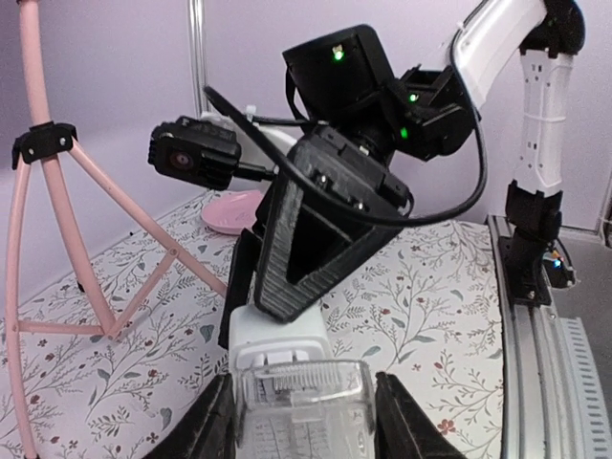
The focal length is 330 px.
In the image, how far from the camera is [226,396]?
7.6 centimetres

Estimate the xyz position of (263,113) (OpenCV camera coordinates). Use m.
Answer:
(-0.100, -0.282, 0.783)

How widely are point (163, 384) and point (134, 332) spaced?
11.0cm

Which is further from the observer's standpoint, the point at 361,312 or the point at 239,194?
the point at 239,194

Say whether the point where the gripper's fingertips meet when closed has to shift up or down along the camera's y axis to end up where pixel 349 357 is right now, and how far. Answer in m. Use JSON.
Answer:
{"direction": "down", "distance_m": 0.096}

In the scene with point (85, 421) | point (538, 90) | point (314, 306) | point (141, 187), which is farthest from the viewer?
point (141, 187)

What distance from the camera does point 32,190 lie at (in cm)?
44.9

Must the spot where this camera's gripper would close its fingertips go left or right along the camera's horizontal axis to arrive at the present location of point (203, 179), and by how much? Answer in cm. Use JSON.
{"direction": "left", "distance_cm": 6.1}

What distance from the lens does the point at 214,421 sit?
0.216ft

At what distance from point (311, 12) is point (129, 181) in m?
0.556

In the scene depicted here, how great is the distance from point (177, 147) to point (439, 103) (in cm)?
19.1

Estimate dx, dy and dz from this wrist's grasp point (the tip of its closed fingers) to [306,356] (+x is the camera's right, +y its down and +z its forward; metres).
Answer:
(0.001, -0.004, 0.019)

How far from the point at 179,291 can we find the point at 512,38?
540mm

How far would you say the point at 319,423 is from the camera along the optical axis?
0.238 ft

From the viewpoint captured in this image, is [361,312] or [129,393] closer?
[129,393]

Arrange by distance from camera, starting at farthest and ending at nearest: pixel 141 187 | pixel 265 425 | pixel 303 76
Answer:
pixel 141 187
pixel 303 76
pixel 265 425

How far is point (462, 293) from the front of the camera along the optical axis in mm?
426

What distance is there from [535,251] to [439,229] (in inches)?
8.73

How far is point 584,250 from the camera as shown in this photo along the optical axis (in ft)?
1.585

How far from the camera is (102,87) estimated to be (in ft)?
1.798

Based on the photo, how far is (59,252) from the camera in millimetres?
515

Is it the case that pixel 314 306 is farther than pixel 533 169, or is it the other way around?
pixel 533 169

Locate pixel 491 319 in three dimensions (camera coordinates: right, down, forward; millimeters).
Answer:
(248, 124, 368)

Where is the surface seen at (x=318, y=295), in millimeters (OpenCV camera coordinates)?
(6, 28, 128)

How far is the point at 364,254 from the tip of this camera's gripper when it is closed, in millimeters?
67

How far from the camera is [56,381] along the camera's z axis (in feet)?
0.957

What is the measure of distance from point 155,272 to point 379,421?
0.943 ft
